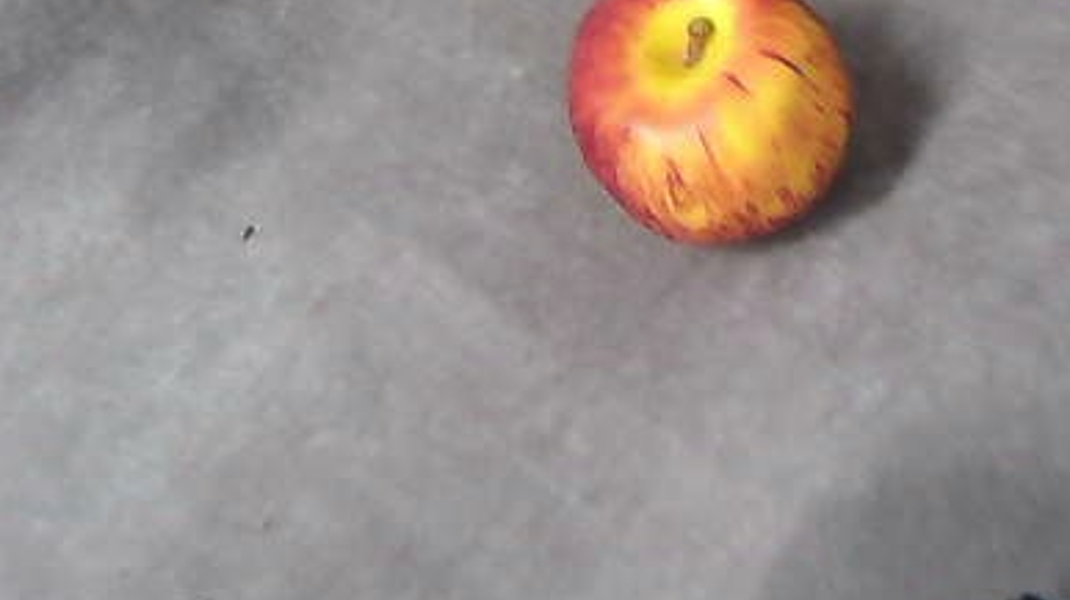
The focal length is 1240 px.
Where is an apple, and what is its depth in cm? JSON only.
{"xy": [711, 95], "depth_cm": 30.8}
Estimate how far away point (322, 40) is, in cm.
44.1
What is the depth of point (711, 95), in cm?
30.8
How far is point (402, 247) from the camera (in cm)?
39.7
